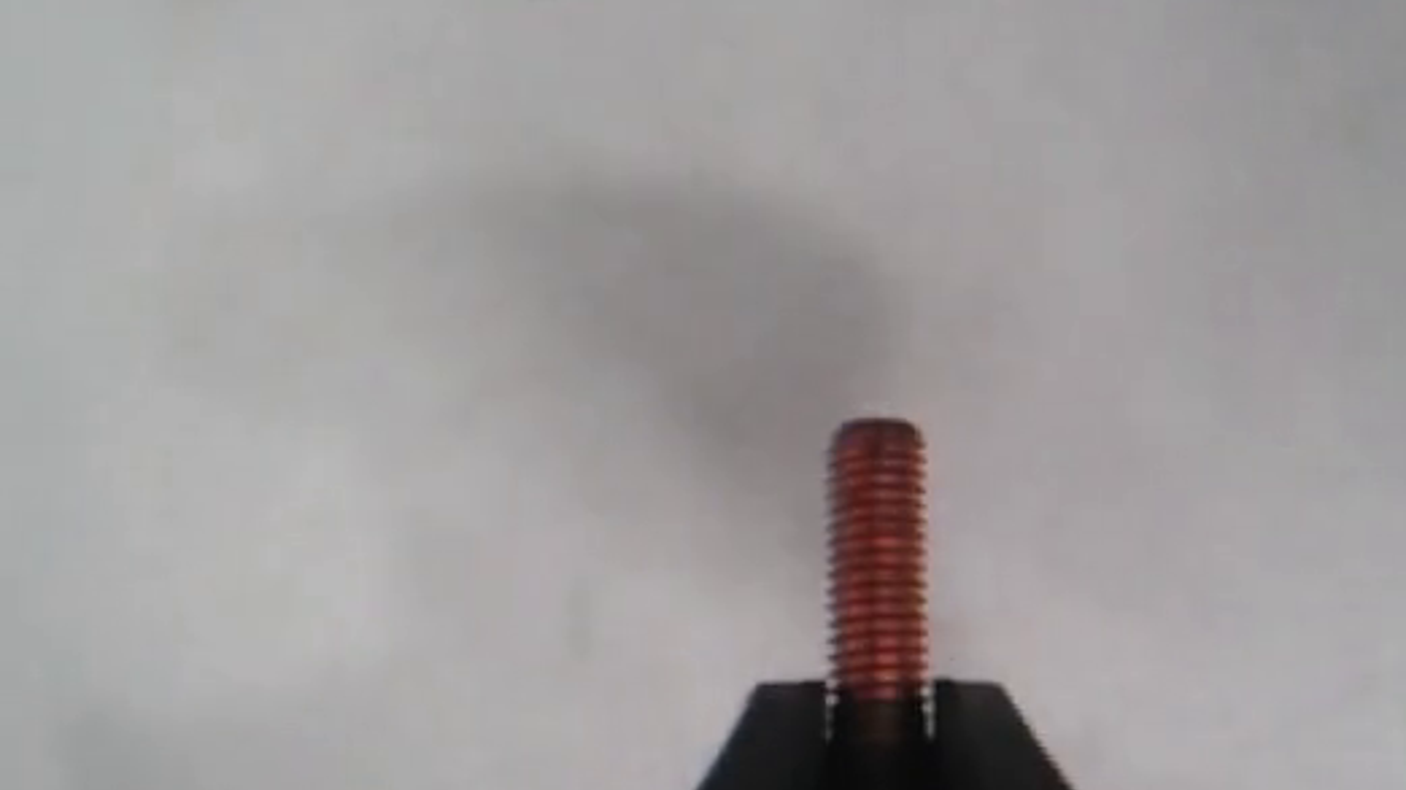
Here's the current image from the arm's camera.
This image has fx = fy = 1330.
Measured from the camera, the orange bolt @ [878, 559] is 108 millimetres away.
